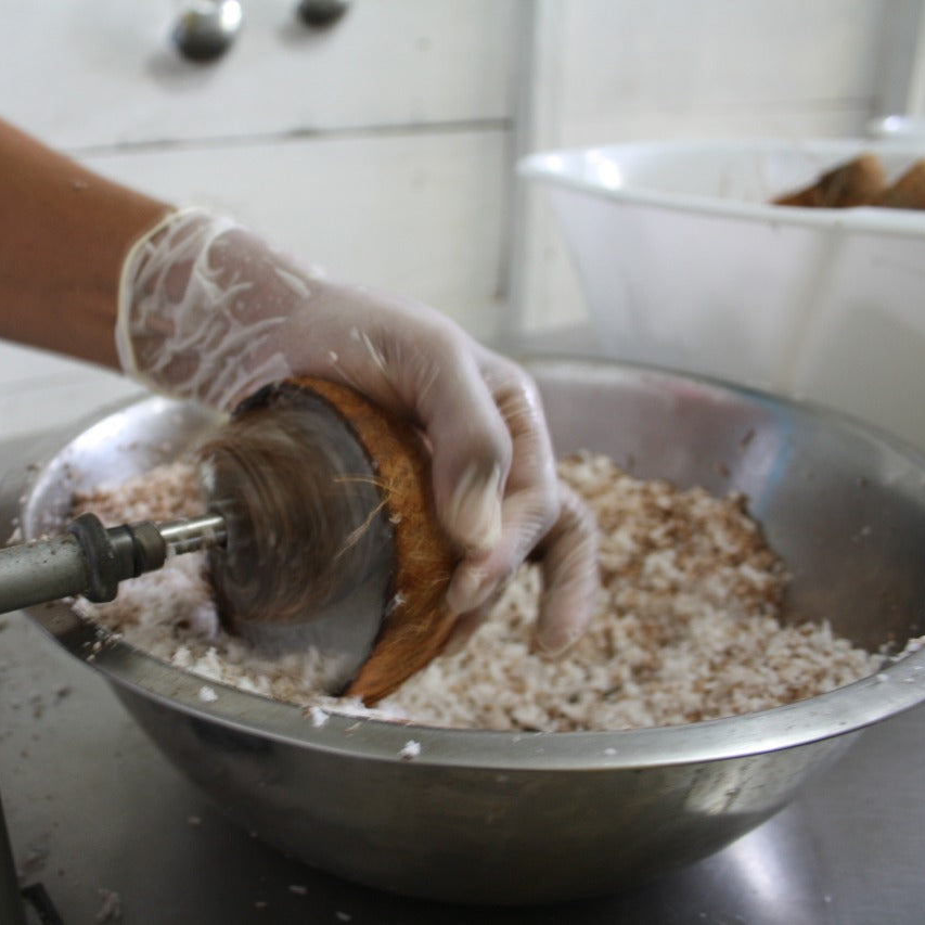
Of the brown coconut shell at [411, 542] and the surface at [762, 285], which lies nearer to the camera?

brown coconut shell at [411, 542]

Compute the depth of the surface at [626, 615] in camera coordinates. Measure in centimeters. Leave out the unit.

60.2

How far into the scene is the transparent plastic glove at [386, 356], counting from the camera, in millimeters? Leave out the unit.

486

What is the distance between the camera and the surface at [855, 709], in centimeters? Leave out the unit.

36.8

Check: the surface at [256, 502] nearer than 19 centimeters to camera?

No

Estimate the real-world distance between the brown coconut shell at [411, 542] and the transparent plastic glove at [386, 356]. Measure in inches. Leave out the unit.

3.3

